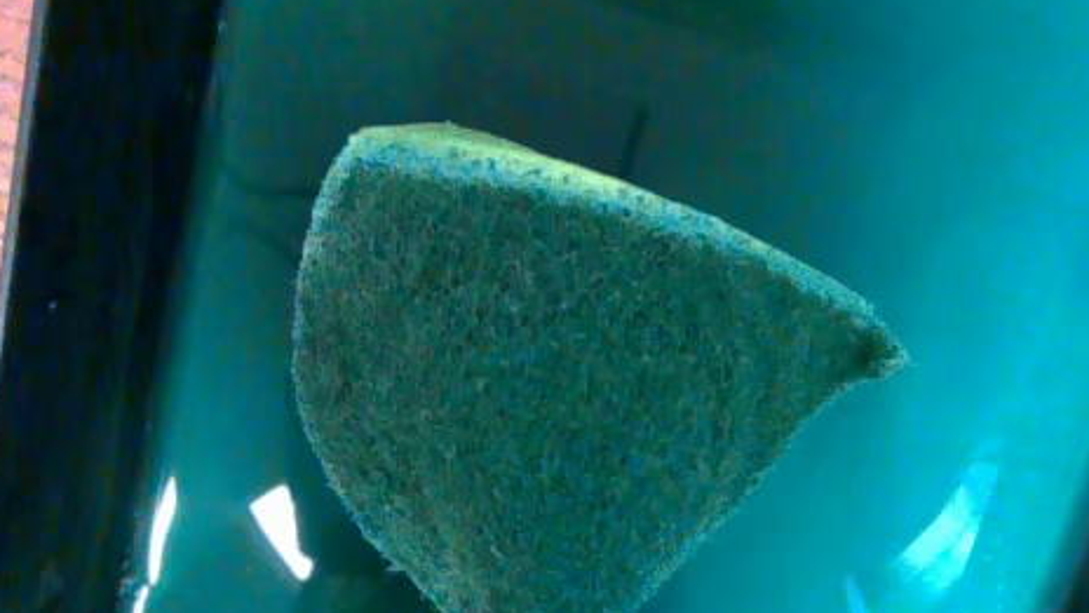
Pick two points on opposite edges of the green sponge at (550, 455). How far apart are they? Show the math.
Physical size ≈ 5.3 cm
Edges: (299, 277), (688, 553)
Apparent size = √((688 − 299)² + (553 − 277)²) = 477 px
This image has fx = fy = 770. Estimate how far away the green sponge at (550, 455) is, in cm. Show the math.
Depth = focal length × physical size / apparent size = 770 × 5.3 / 477 = 8.6 cm
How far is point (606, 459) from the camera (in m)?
0.08
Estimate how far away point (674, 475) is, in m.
0.08
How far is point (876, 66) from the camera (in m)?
0.13
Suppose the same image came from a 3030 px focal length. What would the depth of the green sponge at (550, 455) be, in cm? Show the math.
Depth = focal length × physical size / apparent size = 3030 × 5.3 / 477 = 33.7 cm
